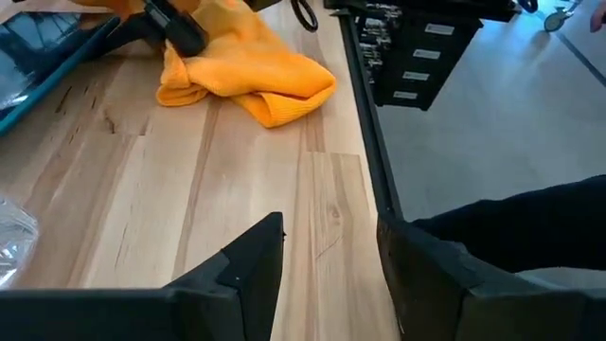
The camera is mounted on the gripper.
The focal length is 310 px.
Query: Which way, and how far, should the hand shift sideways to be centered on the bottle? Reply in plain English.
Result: Roughly 7.1 in to the left for the bottle.
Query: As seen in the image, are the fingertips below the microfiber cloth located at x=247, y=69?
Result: Yes.
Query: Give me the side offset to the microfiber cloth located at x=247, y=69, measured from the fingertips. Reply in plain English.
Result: Close to 2.4 in to the left.
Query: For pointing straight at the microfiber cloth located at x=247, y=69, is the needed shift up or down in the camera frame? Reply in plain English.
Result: Go up to aim at the microfiber cloth located at x=247, y=69.
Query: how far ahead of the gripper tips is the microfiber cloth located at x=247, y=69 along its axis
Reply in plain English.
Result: 7.4 in in the pointing direction.
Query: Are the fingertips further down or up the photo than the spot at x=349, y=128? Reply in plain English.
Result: The fingertips are further down in the photo.
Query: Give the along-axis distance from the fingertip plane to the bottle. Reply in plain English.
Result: Roughly 2.4 in.
